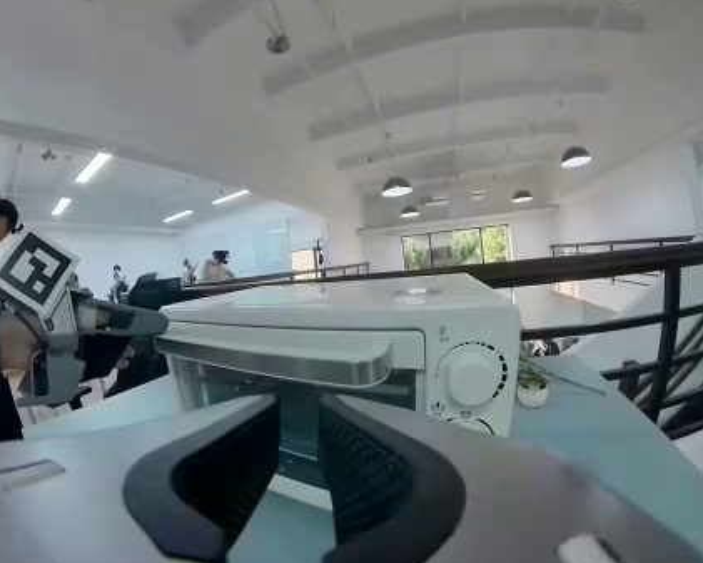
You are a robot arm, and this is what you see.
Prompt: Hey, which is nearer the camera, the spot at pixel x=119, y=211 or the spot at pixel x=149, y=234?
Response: The spot at pixel x=119, y=211, by the look of it.

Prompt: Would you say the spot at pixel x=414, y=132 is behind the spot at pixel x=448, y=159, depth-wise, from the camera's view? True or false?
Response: false

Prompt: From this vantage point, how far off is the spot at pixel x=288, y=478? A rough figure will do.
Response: Approximately 0.3 meters.

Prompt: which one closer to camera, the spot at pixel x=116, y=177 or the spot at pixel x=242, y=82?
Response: Going with the spot at pixel x=242, y=82.

